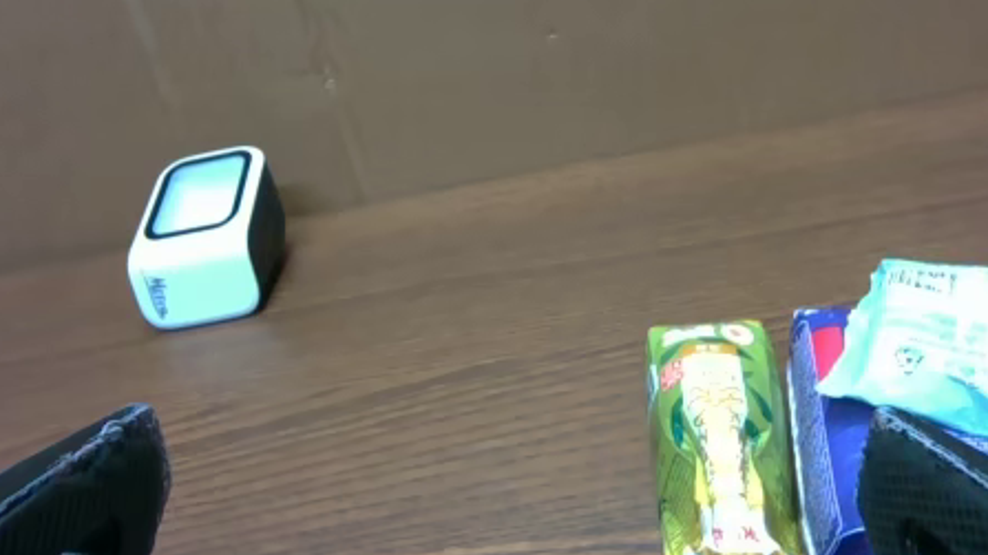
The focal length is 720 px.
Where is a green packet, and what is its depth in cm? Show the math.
Location: (719, 427)
Opposite edges: (656, 463), (787, 448)
Size in the image = sqrt((787 - 656)**2 + (463 - 448)**2) = 132 px
Physical size ~ 5.1 cm
Depth = focal length * physical size / size in the image = 720 * 5.1 / 132 = 27.8 cm
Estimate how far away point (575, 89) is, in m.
0.618
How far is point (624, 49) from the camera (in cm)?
60.4
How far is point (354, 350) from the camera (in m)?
0.447
